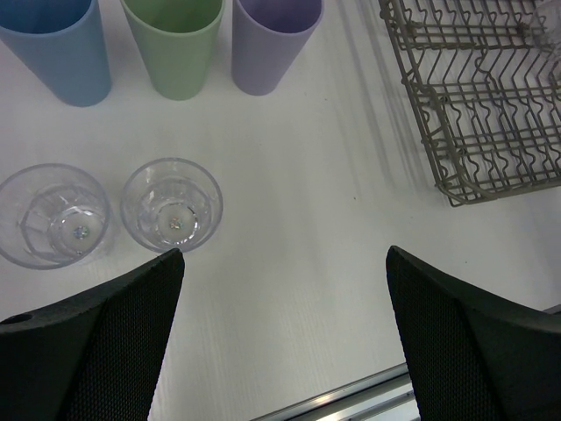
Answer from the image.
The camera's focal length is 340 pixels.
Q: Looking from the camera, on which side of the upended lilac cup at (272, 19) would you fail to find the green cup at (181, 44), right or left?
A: right
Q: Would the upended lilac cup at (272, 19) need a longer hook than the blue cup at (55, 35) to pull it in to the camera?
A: yes
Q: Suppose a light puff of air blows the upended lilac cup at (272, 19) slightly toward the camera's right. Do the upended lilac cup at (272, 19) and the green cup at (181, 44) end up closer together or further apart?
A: further apart
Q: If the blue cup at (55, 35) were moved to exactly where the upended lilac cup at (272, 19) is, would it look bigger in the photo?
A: no
